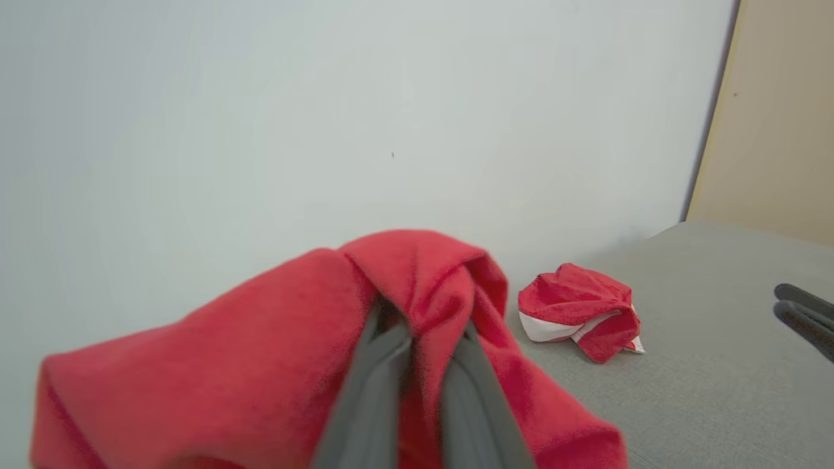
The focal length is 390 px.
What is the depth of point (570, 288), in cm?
58.1
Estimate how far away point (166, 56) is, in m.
0.392
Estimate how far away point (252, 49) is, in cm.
44.1
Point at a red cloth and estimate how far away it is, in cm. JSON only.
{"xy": [570, 295], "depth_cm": 58.3}
